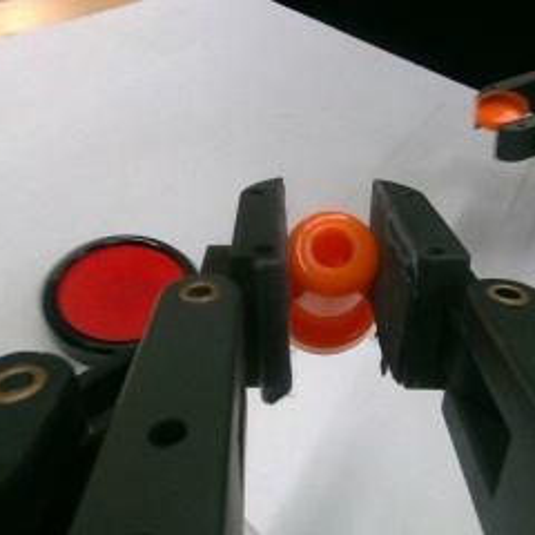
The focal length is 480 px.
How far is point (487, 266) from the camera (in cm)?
29.6
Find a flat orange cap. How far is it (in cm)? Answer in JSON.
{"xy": [500, 108], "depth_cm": 26.4}
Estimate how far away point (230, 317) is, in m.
0.07
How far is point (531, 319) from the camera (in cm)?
6.9
